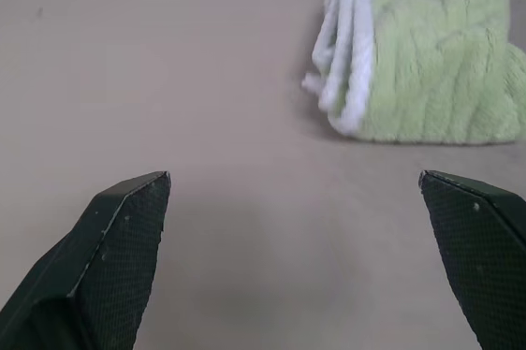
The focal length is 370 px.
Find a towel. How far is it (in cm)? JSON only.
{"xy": [429, 53], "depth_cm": 18.9}
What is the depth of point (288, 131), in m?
0.220
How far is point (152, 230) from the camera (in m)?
0.090
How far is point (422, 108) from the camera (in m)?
0.195
